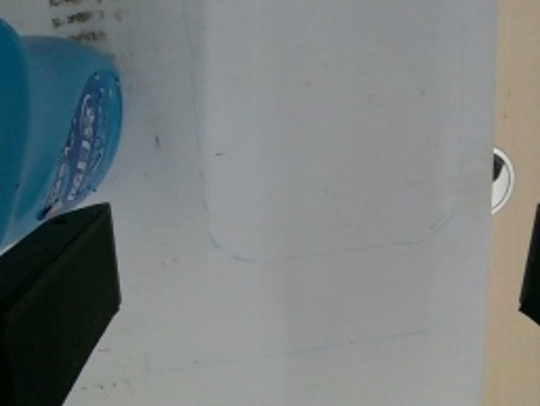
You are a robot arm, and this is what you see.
What is the distance between the camera and the surface at column 120, row 343? No need to be exact. Answer: ~12 in
Does the surface at column 501, row 316 or the surface at column 328, row 270 sit farther from the camera? Answer: the surface at column 501, row 316
Is the surface at column 339, row 339 in excess of 7 in from the lens? Answer: yes
At what distance from the camera does the surface at column 349, row 171 appear? No need to be exact. Answer: ~12 in
In this picture, how far from the camera is the surface at column 150, row 49? No need to be exact. Answer: ~11 in
how far is the surface at column 328, row 270 from the surface at column 410, row 47 in real life
No need to be exact. Answer: ~6 in
How far from the camera would you say the surface at column 410, row 47 is? No need to be exact. Answer: ~12 in
